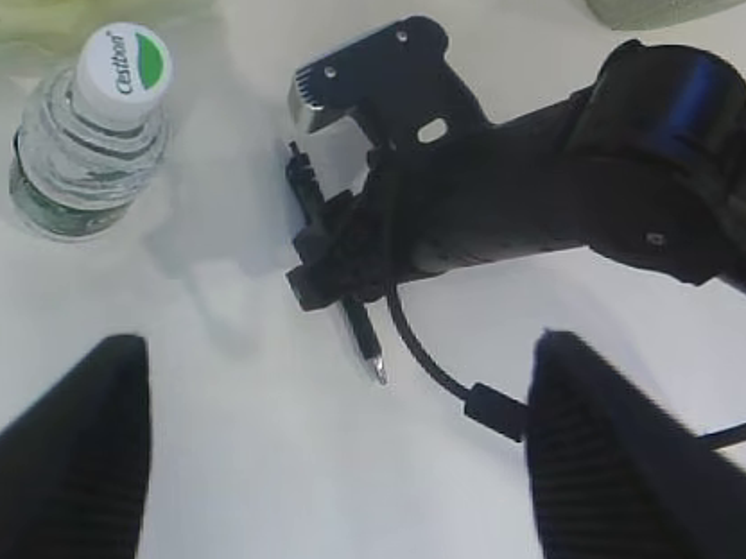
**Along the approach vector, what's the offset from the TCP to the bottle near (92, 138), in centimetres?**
Approx. 21.2 cm.

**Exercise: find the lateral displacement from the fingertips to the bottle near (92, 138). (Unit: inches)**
3.6 in left, more or less.

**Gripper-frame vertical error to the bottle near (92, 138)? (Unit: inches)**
The gripper should go 1.5 in down.

